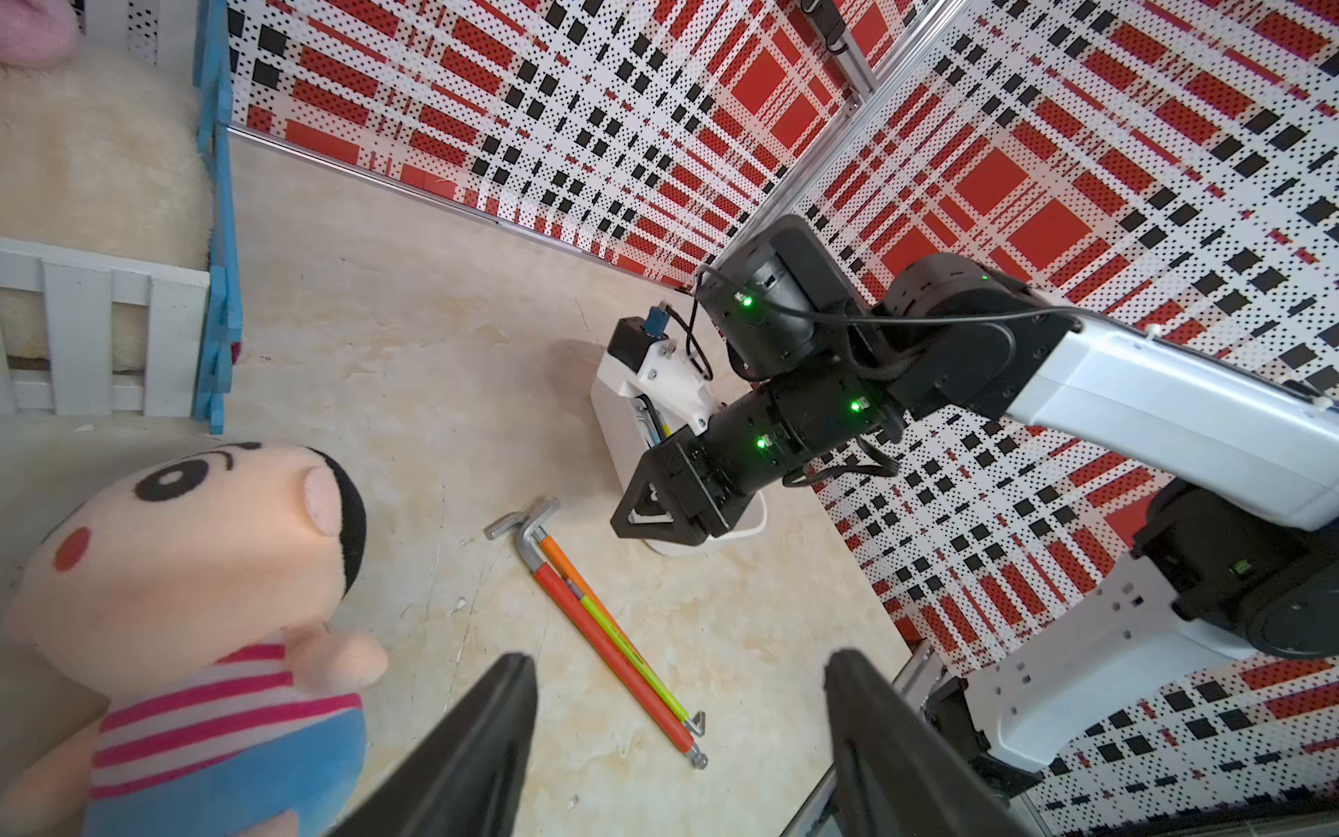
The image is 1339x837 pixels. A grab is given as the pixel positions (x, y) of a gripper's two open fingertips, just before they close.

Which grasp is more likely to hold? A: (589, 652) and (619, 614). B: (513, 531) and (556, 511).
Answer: A

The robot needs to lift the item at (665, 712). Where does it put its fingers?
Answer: [[588, 656], [624, 621]]

